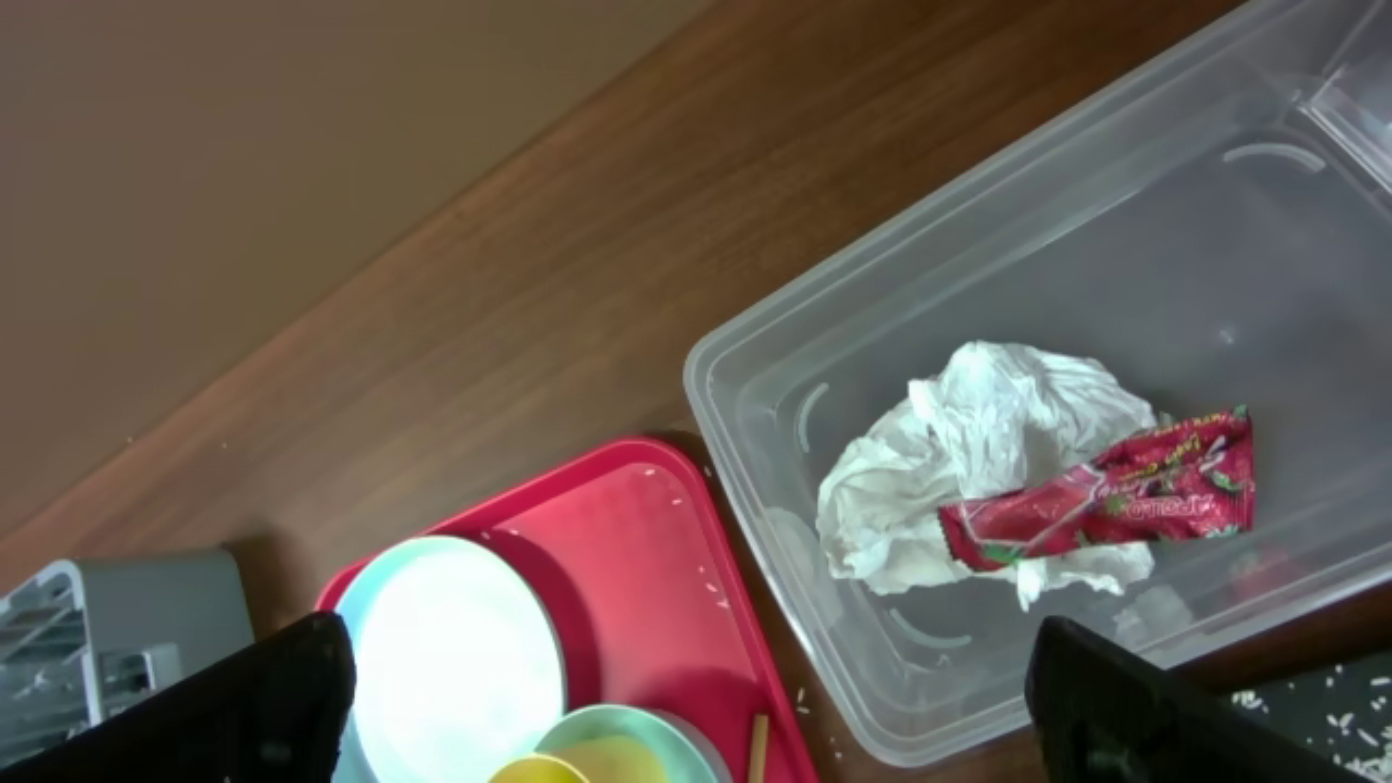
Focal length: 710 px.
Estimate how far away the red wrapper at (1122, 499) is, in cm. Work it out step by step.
Actual size ≈ 13.4 cm
Edges: (946, 546), (1253, 465)
Apparent size = sqrt((1253 - 946)^2 + (546 - 465)^2) = 318 px
Depth = focal length * actual size / apparent size = 710 * 13.4 / 318 = 29.9 cm
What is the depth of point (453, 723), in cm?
43.2
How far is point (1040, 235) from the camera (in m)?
0.357
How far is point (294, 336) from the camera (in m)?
0.550
